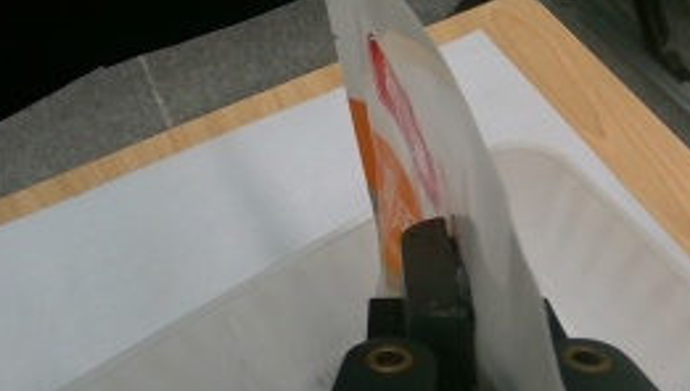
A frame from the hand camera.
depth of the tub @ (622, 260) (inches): 8.2
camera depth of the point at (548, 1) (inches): 54.5
